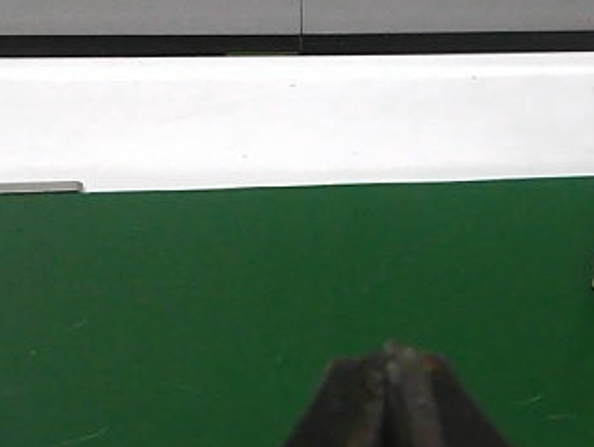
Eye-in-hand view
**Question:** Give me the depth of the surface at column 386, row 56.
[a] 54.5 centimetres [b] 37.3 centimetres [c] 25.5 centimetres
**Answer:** [a] 54.5 centimetres

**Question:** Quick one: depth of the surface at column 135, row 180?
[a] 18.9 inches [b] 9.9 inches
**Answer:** [a] 18.9 inches

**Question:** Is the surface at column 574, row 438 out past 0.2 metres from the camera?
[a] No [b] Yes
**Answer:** [b] Yes

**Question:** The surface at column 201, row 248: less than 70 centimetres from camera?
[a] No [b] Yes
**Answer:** [b] Yes

